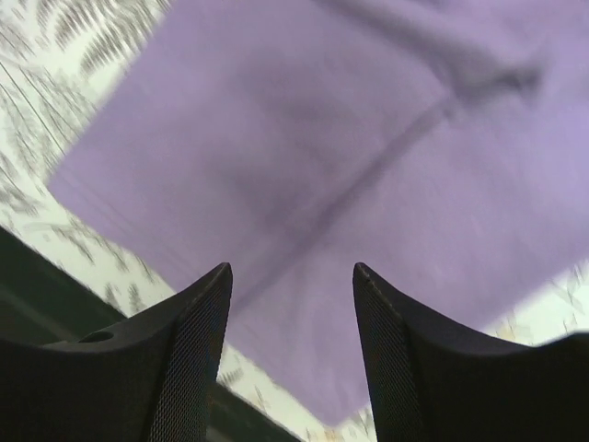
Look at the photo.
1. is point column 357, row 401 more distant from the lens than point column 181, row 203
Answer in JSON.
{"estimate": true}
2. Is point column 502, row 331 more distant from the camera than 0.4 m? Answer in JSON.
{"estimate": false}
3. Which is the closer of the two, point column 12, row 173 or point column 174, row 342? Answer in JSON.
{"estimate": "point column 174, row 342"}
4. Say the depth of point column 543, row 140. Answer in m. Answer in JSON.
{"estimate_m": 0.17}
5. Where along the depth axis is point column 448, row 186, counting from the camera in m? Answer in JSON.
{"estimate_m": 0.18}
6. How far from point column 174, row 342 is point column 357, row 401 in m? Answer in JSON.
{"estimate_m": 0.21}
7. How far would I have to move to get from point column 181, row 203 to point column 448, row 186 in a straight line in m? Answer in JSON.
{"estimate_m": 0.15}
